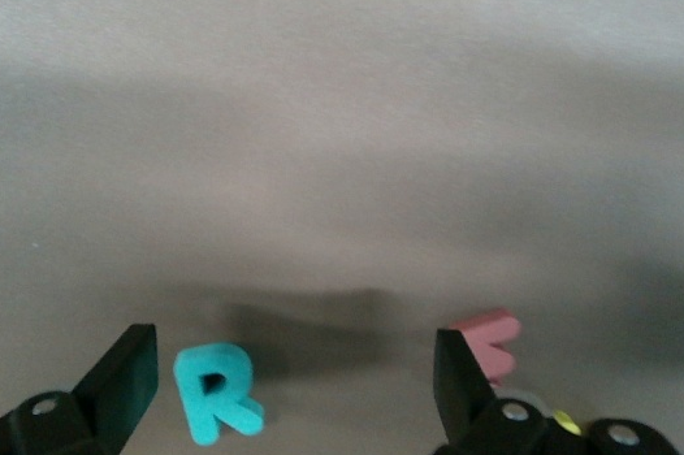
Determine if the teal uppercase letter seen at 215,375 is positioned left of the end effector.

Yep.

